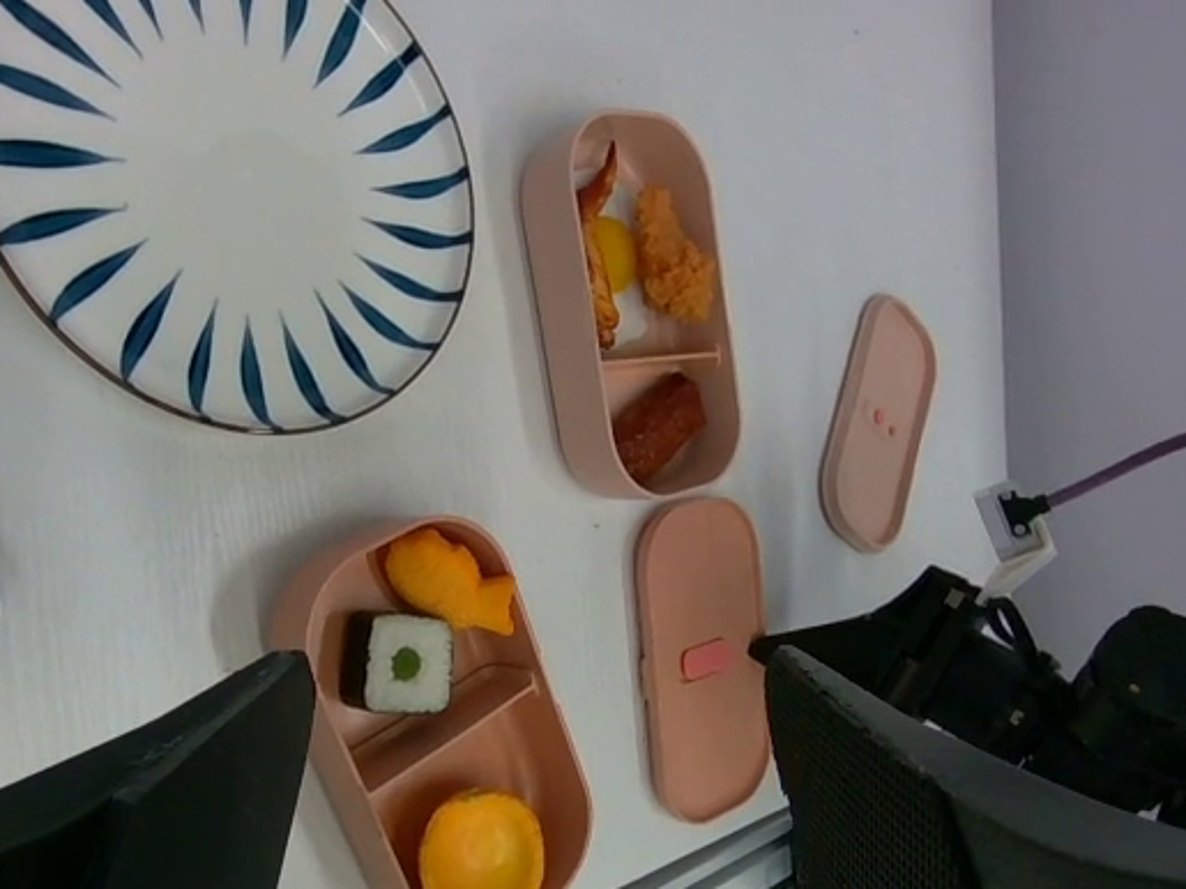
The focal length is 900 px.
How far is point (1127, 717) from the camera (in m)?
0.402
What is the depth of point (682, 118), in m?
0.516
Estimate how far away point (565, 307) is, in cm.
42.9
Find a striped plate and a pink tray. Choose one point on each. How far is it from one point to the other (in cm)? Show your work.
Striped plate: at (219, 190), depth ≈ 34.4 cm
Pink tray: at (388, 770), depth ≈ 37.0 cm
Offset in the image plane ≈ 23.7 cm
Depth offset = 37.0 − 34.4 = 2.6 cm
Total distance = √(offset in the image plane² + depth offset²) = √(23.7² + 2.6²) = 23.8 cm
